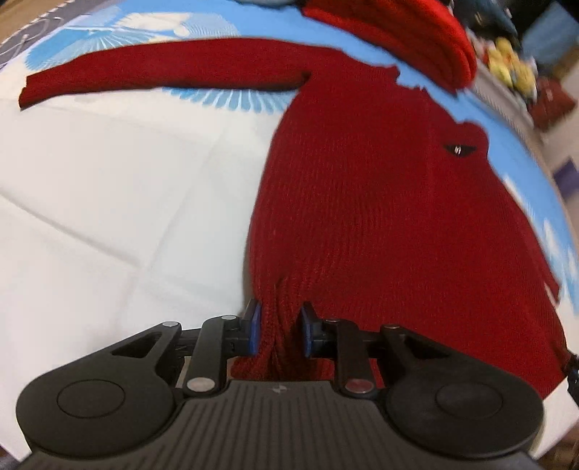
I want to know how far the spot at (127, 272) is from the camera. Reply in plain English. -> It's about 18.3 cm away.
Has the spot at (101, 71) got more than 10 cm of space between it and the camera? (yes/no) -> yes
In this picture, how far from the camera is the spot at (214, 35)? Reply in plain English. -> The depth is 34.2 cm.
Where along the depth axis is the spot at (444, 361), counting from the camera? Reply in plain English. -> It's 6.4 cm away.
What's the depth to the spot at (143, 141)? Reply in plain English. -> Close to 23.1 cm.
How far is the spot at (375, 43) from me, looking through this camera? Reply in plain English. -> Around 55.1 cm.
